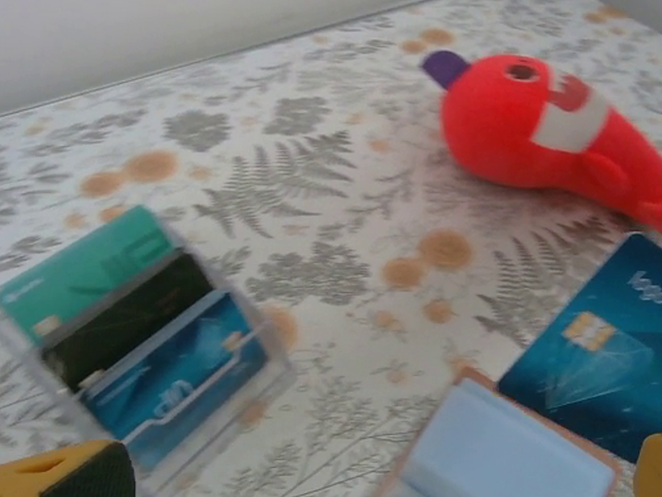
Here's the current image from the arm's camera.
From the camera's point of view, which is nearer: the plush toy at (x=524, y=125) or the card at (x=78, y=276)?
That would be the card.
